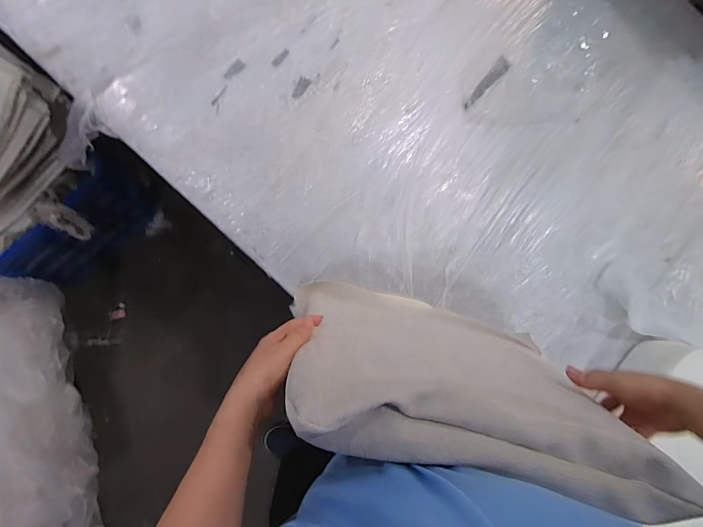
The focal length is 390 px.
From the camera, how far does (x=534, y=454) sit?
375mm

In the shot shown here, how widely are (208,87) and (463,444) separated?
803 millimetres

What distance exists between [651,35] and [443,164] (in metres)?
0.622

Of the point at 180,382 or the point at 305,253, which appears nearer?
the point at 305,253

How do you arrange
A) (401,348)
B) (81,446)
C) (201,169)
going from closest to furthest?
(401,348), (201,169), (81,446)

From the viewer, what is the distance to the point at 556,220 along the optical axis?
0.842 m

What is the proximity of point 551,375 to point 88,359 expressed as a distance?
1358mm

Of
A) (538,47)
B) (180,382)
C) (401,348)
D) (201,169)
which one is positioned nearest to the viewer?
(401,348)

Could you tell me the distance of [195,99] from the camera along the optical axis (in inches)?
31.85

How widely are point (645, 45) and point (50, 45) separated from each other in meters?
1.316

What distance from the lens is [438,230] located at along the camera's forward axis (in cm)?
82.1

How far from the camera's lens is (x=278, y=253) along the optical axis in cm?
79.7

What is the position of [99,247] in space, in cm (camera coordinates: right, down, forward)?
(-81.4, -5.2, 128.3)

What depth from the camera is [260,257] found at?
794 millimetres

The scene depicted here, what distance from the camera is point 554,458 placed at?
1.248 feet

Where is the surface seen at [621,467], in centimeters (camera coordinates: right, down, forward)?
(26.8, 20.1, 38.8)

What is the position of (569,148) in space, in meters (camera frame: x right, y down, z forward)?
(0.492, -0.260, 0.872)

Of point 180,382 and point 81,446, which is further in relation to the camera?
point 180,382

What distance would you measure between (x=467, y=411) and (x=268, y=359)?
0.248 m

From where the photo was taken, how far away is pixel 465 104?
0.859 metres

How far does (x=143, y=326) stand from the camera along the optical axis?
136.4 cm

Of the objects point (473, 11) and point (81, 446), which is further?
point (81, 446)

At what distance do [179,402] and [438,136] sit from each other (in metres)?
1.214
